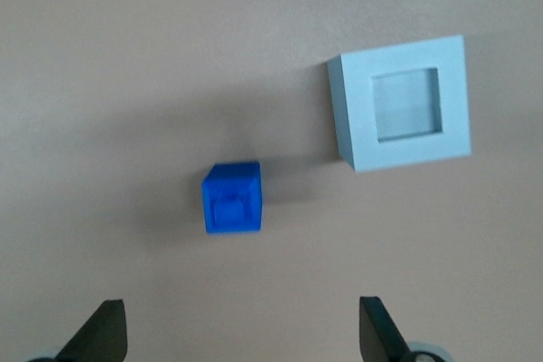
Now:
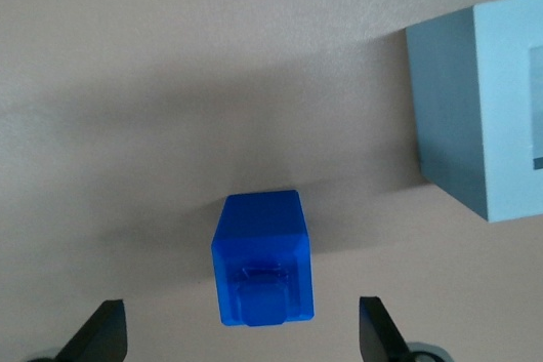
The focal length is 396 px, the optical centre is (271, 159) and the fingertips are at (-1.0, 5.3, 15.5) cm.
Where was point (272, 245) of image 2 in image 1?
[237, 183]
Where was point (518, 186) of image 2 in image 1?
[371, 151]
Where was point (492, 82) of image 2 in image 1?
[353, 95]
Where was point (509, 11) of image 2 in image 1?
[359, 58]
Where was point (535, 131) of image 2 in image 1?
[378, 122]
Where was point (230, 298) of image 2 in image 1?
[210, 214]
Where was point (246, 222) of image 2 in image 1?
[222, 172]
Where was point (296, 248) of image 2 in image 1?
[250, 185]
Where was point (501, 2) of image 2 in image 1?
[355, 53]
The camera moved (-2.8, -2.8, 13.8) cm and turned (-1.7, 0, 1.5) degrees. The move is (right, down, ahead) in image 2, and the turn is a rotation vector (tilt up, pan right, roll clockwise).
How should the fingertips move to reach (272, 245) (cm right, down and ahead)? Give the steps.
Same point in image 1: (237, 183)
Lens distortion: small
Corrected for the turn = (237, 183) rotated by (1.7, 0, -1.5) degrees = (238, 172)
Shift in y = 172 - 245 = -73 px
Pixels from centre = 172 - 159 = 13 px
Depth = (focal length * move down - pixels from centre * move ahead) / shift = (396 * (-2.8) - 13 * 13.8) / (-73) = (-1108.8 - 179.4) / (-73) = -1288.2 / (-73) = 17.6 cm
Right of the camera = (x - centre x) * depth / focal length = (272 - 271) * 17.6 / 396 = 0.0 cm
Down from the camera = (y - centre y) * depth / focal length = (245 - 159) * 17.6 / 396 = 3.8 cm
From the fingertips = (right, down, depth) - fingertips = (0.0, 3.8, 17.6) - (-1.0, 5.3, 15.5) = (1.0, -1.5, 2.1) cm
Would closing now pinch that exact spot? no
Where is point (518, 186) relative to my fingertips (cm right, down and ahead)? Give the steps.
Same point in image 1: (371, 151)
Lens distortion: small
Corrected for the turn = (371, 151) rotated by (1.7, 0, -1.5) degrees = (371, 137)
Shift in x = 371 - 518 = -147 px
Pixels from centre = 371 - 271 = 100 px
Depth = (focal length * move right - pixels from centre * move ahead) / shift = (396 * (-2.8) - 100 * 13.8) / (-147) = (-1108.8 - 1380) / (-147) = -2488.8 / (-147) = 16.9 cm
Right of the camera ~ 10.7 cm
Down from the camera ~ 1.1 cm
From the fingertips = (right, down, depth) - fingertips = (10.7, 1.1, 16.9) - (-1.0, 5.3, 15.5) = (11.7, -4.2, 1.4) cm
Would closing now pinch that exact spot? no
